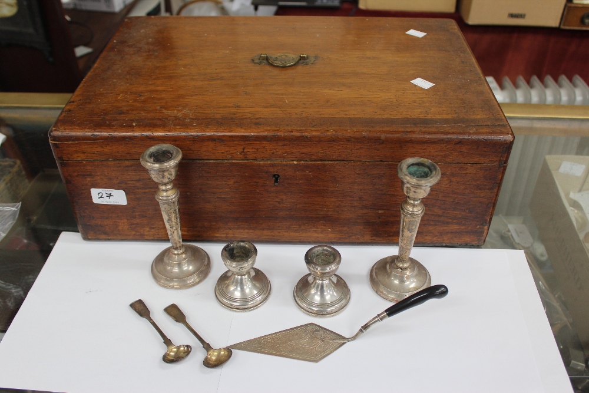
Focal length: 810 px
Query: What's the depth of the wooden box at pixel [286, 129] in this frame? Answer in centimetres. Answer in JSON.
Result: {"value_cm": 74.2}
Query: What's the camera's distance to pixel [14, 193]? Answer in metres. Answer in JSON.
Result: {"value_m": 0.878}
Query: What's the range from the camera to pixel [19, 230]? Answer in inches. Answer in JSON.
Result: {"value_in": 33.1}
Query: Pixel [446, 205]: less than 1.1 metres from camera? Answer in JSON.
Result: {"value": true}
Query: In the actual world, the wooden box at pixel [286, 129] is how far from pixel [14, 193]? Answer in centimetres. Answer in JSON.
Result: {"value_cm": 32.9}
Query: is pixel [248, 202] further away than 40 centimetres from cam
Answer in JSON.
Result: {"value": true}
